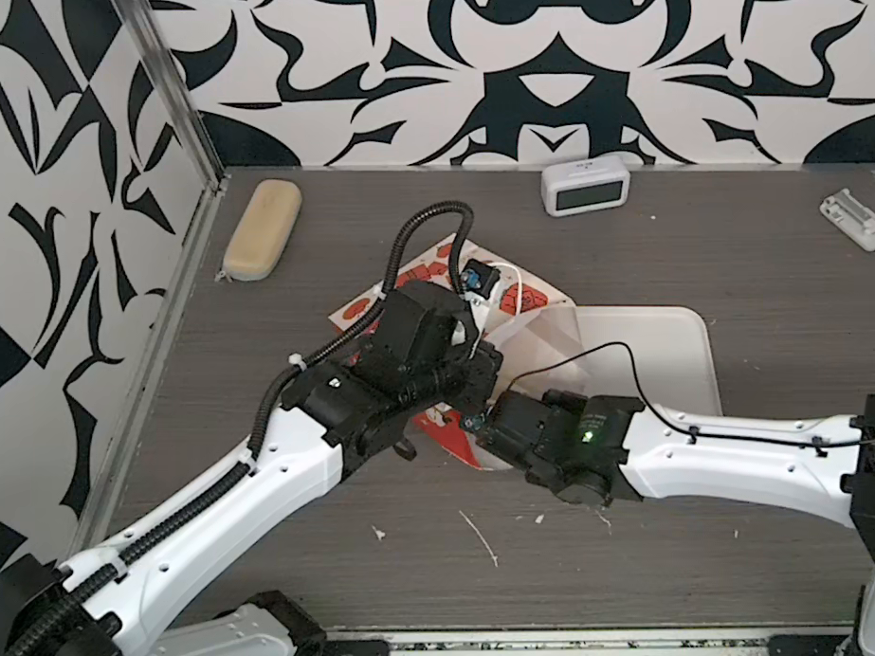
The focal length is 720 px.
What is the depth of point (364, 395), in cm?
56.2
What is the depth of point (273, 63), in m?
1.116
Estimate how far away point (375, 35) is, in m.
1.082
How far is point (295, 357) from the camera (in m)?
0.596
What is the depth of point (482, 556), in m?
0.835
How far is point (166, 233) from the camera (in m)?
1.152
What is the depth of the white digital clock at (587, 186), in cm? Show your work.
Real span ≈ 15.2 cm
Edges: (540, 192), (634, 179)
Apparent span = √((634 - 540)² + (192 - 179)²) = 95 px
Depth = focal length × real span / apparent span = 720 × 15.2 / 95 = 115.2 cm
